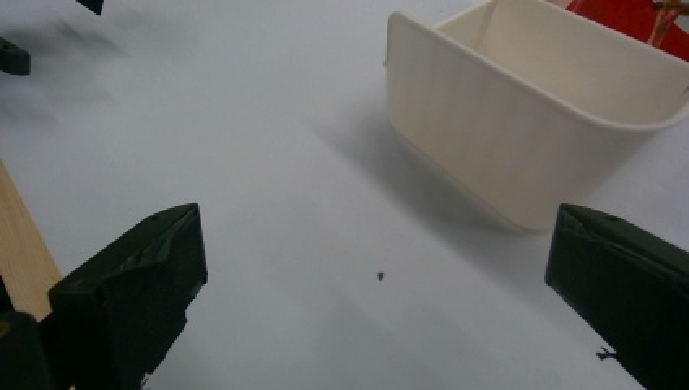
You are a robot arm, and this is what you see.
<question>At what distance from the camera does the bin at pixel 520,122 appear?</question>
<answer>approximately 155 mm</answer>
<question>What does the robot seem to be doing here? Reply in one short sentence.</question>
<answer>The gripper, with its jaws open, seems to be moving around a table near a container, perhaps to pick something up or put it down.</answer>
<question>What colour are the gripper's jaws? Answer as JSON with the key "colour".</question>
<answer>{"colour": "black"}</answer>
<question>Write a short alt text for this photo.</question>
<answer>Open gripper above a white table</answer>
